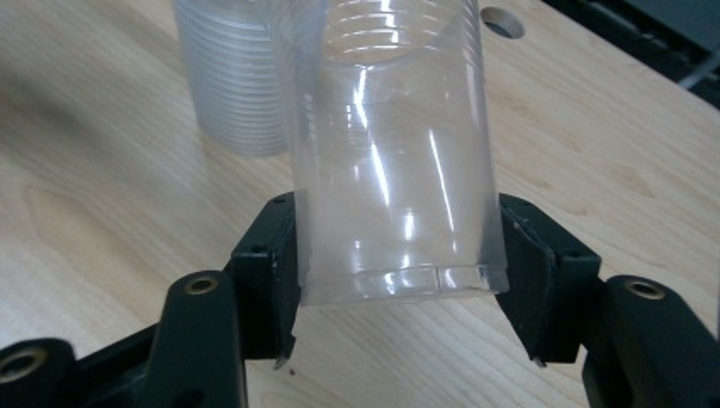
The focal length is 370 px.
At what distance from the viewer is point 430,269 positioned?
76 millimetres

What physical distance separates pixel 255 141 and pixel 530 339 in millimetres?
179

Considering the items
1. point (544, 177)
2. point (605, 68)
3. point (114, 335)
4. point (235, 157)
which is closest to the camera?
point (114, 335)

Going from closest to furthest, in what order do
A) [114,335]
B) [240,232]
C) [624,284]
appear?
[624,284], [114,335], [240,232]

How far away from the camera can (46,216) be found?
18.2 cm

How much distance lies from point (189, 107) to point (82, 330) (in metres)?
0.138

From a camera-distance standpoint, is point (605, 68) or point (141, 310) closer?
point (141, 310)

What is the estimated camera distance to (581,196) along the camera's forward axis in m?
0.278

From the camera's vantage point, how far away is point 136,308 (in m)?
0.172

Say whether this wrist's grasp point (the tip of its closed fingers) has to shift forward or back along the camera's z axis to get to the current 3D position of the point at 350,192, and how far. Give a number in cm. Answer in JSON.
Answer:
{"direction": "back", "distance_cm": 3.3}

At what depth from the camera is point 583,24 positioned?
1.648 meters

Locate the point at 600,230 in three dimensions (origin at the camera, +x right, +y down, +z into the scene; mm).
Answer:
(175, 19, 266)

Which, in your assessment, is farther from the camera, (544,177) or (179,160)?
(544,177)

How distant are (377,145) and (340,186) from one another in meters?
0.012

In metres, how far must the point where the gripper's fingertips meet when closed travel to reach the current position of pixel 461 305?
0.123

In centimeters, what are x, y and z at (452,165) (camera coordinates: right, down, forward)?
(2.0, -0.8, 7.9)

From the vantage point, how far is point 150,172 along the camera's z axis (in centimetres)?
20.7

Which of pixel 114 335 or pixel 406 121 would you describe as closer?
pixel 406 121

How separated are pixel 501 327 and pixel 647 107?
0.987 ft

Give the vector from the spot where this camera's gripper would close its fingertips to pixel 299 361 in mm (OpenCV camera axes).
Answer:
(-38, 70, 65)

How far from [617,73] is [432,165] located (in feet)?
1.348

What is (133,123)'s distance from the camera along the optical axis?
219 millimetres

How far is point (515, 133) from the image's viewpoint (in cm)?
29.5

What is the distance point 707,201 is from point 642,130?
3.12 inches

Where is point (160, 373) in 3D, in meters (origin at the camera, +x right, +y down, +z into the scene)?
(-0.026, 0.022, 0.047)

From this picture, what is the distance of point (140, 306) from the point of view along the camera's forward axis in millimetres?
173

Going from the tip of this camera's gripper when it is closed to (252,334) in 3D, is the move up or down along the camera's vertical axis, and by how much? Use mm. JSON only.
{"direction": "down", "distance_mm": 19}
